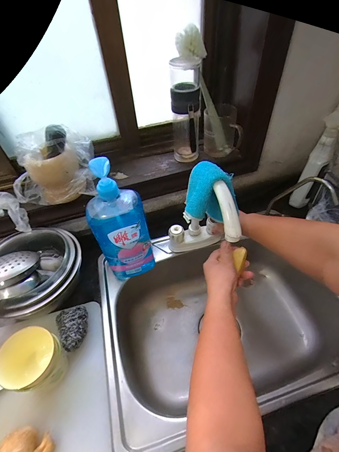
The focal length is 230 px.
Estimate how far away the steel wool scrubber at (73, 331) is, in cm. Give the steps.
Edges: (72, 307), (71, 351)
Real size ≈ 8.7 cm
Size in the image = √((72 - 71)² + (351 - 307)²) = 44 px
Distance = focal length · real size / size in the image = 230 · 8.7 / 44 = 45.5 cm
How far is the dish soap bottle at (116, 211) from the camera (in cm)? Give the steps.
Edges: (95, 157), (135, 276)
Real size ≈ 25.6 cm
Size in the image = √((135 - 95)² + (276 - 157)²) = 126 px
Distance = focal length · real size / size in the image = 230 · 25.6 / 126 = 46.7 cm
